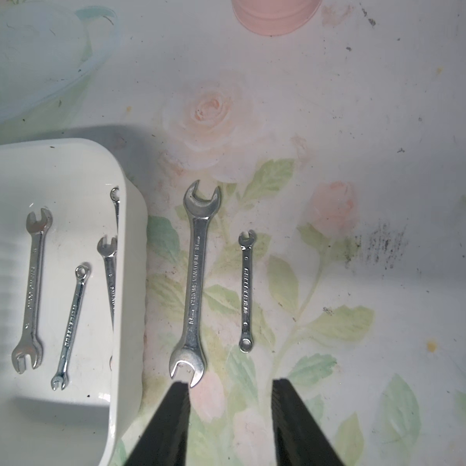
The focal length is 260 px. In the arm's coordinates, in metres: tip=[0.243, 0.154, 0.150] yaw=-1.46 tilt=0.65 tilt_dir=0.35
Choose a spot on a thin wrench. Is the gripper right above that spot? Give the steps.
Thin wrench: pixel (247, 241)
Spot straight below the gripper: (250, 328)
Gap right in the image ≈ -0.003 m
Gap up in the image ≈ 0.072 m
Image right, in the arm's axes = (cos(yaw), sin(yaw)) = (cos(-1.46), sin(-1.46)) = (0.111, -0.994)
Image up, in the arm's axes = (-sin(yaw), cos(yaw)) = (0.994, 0.111)
Move = gap right · image right + gap up · image up = -0.003 · (0.111, -0.994) + 0.072 · (0.994, 0.111) = (0.071, 0.011) m
New position = tip + move = (0.243, 0.154) + (0.071, 0.011) = (0.314, 0.165) m
Distance to move = √(0.071² + 0.011²) = 0.072 m
Lined up (within 0.02 m)? 0.072 ≥ 0.02, so no
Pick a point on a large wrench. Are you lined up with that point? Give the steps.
Large wrench: pixel (202, 209)
Spot straight below the gripper: (250, 328)
Gap right in the image ≈ -0.044 m
Gap up in the image ≈ 0.100 m
Image right, in the arm's axes = (cos(yaw), sin(yaw)) = (cos(-1.46), sin(-1.46)) = (0.111, -0.994)
Image up, in the arm's axes = (-sin(yaw), cos(yaw)) = (0.994, 0.111)
Move = gap right · image right + gap up · image up = -0.044 · (0.111, -0.994) + 0.100 · (0.994, 0.111) = (0.095, 0.055) m
New position = tip + move = (0.243, 0.154) + (0.095, 0.055) = (0.338, 0.209) m
Distance to move = √(0.095² + 0.055²) = 0.110 m
Lined up (within 0.02 m)? 0.110 ≥ 0.02, so no
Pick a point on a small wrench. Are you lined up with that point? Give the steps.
Small wrench: pixel (60, 379)
Spot straight below the gripper: (250, 328)
Gap right in the image ≈ -0.181 m
Gap up in the image ≈ -0.049 m
Image right, in the arm's axes = (cos(yaw), sin(yaw)) = (cos(-1.46), sin(-1.46)) = (0.111, -0.994)
Image up, in the arm's axes = (-sin(yaw), cos(yaw)) = (0.994, 0.111)
Move = gap right · image right + gap up · image up = -0.181 · (0.111, -0.994) + (-0.049) · (0.994, 0.111) = (-0.069, 0.174) m
New position = tip + move = (0.243, 0.154) + (-0.069, 0.174) = (0.174, 0.328) m
Distance to move = √((-0.069)² + 0.174²) = 0.187 m
Lined up (within 0.02 m)? 0.187 ≥ 0.02, so no
